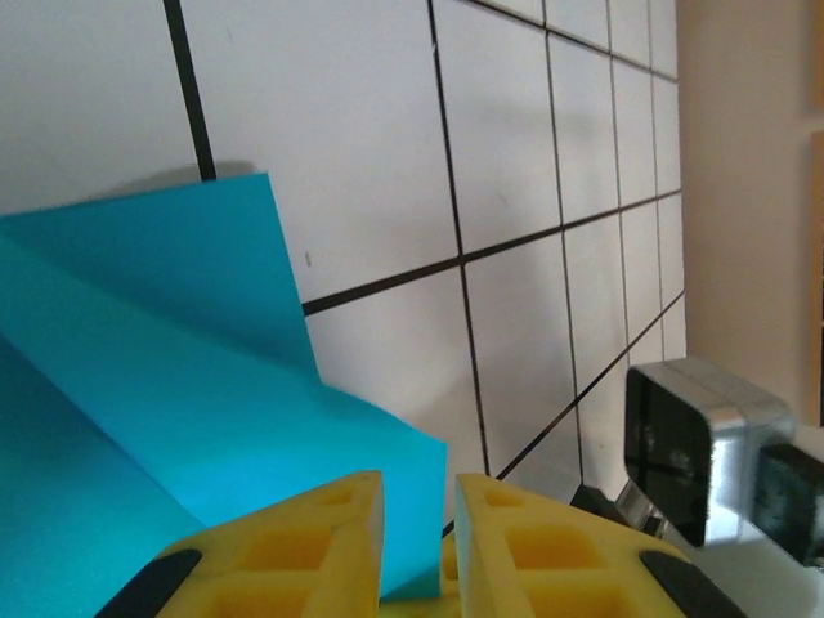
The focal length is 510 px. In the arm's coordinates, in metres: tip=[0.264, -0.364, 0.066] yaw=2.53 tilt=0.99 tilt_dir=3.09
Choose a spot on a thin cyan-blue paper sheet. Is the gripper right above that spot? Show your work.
Thin cyan-blue paper sheet: at (210, 395)
Spot straight below the gripper: (258, 452)
Offset right in the image ≈ -0.012 m
Offset up in the image ≈ 0.015 m
Image right, in the arm's axes = (cos(yaw), sin(yaw)) = (cos(2.53), sin(2.53)) = (-0.819, 0.574)
Image up, in the arm's axes = (-sin(yaw), cos(yaw)) = (-0.574, -0.819)
Move = offset right × image right + offset up × image up = -0.012 × (-0.819, 0.574) + 0.015 × (-0.574, -0.819) = (0.001, -0.019) m
New position = tip + move = (0.264, -0.364) + (0.001, -0.019) = (0.265, -0.383) m
Length of the move = √(0.001² + (-0.019)²) = 0.019 m
Lined up (within 0.02 m)? 0.019 < 0.02, so yes
